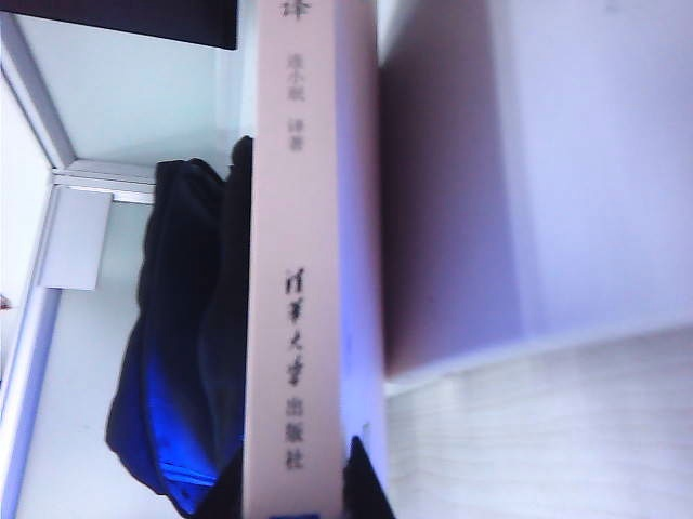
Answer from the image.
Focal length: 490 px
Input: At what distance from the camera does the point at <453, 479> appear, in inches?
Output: 11.4 in.
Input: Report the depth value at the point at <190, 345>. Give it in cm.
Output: 36.0 cm.
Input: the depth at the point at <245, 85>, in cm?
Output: 66.7 cm.
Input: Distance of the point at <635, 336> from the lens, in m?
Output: 0.164 m.
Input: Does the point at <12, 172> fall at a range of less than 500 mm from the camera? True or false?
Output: False.
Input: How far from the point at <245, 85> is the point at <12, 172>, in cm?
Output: 55.7 cm.
